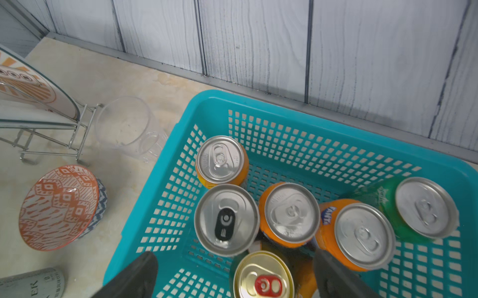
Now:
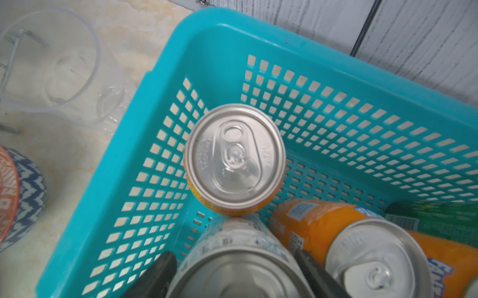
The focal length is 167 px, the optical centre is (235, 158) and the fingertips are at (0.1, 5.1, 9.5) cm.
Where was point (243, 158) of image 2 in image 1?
[224, 160]
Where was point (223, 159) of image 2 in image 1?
[214, 161]
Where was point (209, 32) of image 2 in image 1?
[206, 101]
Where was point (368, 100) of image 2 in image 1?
[294, 127]
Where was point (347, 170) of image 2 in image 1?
[305, 173]
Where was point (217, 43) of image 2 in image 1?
[211, 106]
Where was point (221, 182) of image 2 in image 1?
[214, 172]
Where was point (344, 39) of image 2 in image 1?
[297, 90]
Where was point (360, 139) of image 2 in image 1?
[303, 150]
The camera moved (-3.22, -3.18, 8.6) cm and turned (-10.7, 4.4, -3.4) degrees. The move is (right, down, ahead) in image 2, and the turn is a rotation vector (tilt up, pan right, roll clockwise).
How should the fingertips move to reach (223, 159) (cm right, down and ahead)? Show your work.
In image 1: (214, 161)
Lens distortion: small
With the camera's turn undone = (214, 161) rotated by (10.7, -4.4, 3.4) degrees = (201, 128)
Shift in y = 128 - 159 = -31 px
Pixels from centre = 128 - 158 = -30 px
Depth = (focal length * move down - pixels from centre * move ahead) / shift = (167 * (-3.18) - (-30) * 8.6) / (-31) = (-531.06 - (-258)) / (-31) = -273.06 / (-31) = 8.8 cm
Right of the camera = (x - centre x) * depth / focal length = (223 - 235) * 8.8 / 167 = -0.6 cm
Down from the camera = (y - centre y) * depth / focal length = (159 - 158) * 8.8 / 167 = 0.1 cm
From the fingertips = (right, down, depth) - fingertips = (-0.6, 0.1, 8.8) - (0.1, 5.1, 9.5) = (-0.7, -5.0, -0.7) cm
If I closed now, would that point be between the fingertips? no
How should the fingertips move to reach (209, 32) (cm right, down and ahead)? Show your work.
In image 1: (206, 101)
Lens distortion: small
With the camera's turn undone = (206, 101) rotated by (10.7, -4.4, 3.4) degrees = (194, 60)
Shift in y = 60 - 32 = 28 px
Pixels from centre = 60 - 158 = -98 px
Depth = (focal length * move down - pixels from centre * move ahead) / shift = (167 * (-3.18) - (-98) * 8.6) / 28 = (-531.06 - (-842.8)) / 28 = 311.74 / 28 = 11.1 cm
Right of the camera ~ -1.7 cm
Down from the camera ~ -7.9 cm
From the fingertips = (right, down, depth) - fingertips = (-1.7, -7.9, 11.1) - (0.1, 5.1, 9.5) = (-1.8, -13.0, 1.6) cm
If I closed now, would that point be between the fingertips? no
